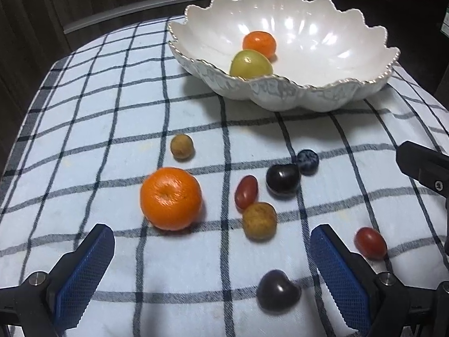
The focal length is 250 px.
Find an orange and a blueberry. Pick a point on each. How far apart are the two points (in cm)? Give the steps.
Orange: at (170, 194), depth ≈ 17.0 cm
Blueberry: at (307, 157), depth ≈ 20.5 cm
Difference in the image plane ≈ 11.3 cm
Depth difference = 20.5 − 17.0 = 3.5 cm
Straight-line distance = √(difference in the image plane² + depth difference²) = √(11.3² + 3.5²) = 11.8 cm
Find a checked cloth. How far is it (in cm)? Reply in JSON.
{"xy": [172, 329], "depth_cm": 13.9}
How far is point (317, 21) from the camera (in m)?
0.335
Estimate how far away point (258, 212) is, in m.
0.168
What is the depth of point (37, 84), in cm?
87.1
